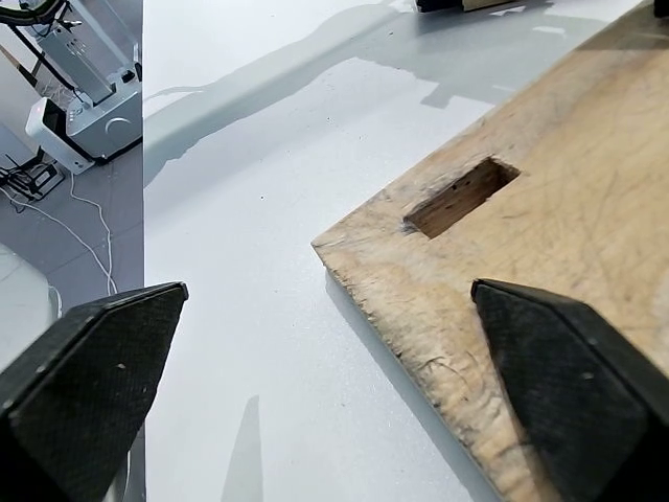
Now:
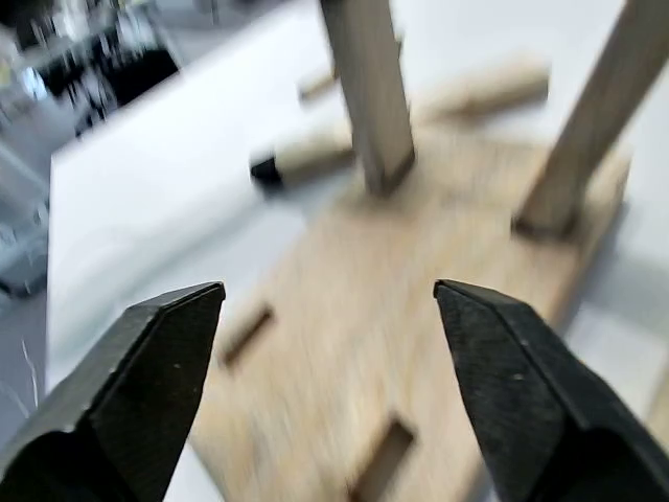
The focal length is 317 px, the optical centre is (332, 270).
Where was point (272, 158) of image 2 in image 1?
out of view
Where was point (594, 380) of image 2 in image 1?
on the gripper
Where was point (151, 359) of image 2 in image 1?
on the gripper
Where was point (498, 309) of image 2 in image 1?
on the gripper
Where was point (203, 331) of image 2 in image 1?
on the gripper
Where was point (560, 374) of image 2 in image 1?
on the gripper
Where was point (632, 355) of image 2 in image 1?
out of view
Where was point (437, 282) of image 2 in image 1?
on the gripper
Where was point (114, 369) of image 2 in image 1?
on the gripper
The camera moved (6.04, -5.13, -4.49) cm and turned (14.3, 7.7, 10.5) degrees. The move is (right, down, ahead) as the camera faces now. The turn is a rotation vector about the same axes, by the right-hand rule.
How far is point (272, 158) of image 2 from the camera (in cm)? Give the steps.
In image 1: out of view, so can't triangulate
Depth ≈ 28.0 cm
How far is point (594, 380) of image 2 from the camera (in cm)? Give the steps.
In image 1: it moves with the camera, so can't triangulate
Depth ≈ 5.5 cm
